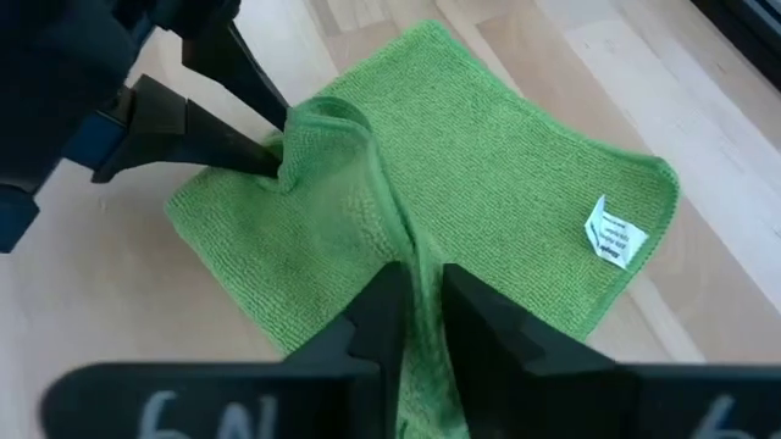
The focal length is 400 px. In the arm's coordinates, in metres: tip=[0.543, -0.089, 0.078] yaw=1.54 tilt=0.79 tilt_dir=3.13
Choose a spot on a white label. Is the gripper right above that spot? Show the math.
White label: at (616, 238)
Spot straight below the gripper: (428, 286)
Offset right in the image ~ 0.103 m
Offset up in the image ~ 0.046 m
Image right, in the arm's axes = (cos(yaw), sin(yaw)) = (cos(1.54), sin(1.54)) = (0.031, 1.000)
Image up, in the arm's axes = (-sin(yaw), cos(yaw)) = (-1.000, 0.031)
Move = offset right * image right + offset up * image up = 0.103 * (0.031, 1.000) + 0.046 * (-1.000, 0.031) = (-0.043, 0.104) m
New position = tip + move = (0.543, -0.089) + (-0.043, 0.104) = (0.500, 0.015) m
Distance to move = sqrt((-0.043)**2 + 0.104**2) = 0.113 m
Lined up (within 0.02 m)? 0.113 >= 0.02, so no
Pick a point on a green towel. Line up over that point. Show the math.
Green towel: at (435, 174)
Spot straight below the gripper: (428, 286)
Offset right in the image ~ 0.012 m
Offset up in the image ~ 0.081 m
Image right, in the arm's axes = (cos(yaw), sin(yaw)) = (cos(1.54), sin(1.54)) = (0.031, 1.000)
Image up, in the arm's axes = (-sin(yaw), cos(yaw)) = (-1.000, 0.031)
Move = offset right * image right + offset up * image up = 0.012 * (0.031, 1.000) + 0.081 * (-1.000, 0.031) = (-0.081, 0.015) m
New position = tip + move = (0.543, -0.089) + (-0.081, 0.015) = (0.462, -0.074) m
Distance to move = sqrt((-0.081)**2 + 0.015**2) = 0.082 m
Lined up before moving (within 0.02 m)? 0.082 >= 0.02, so no
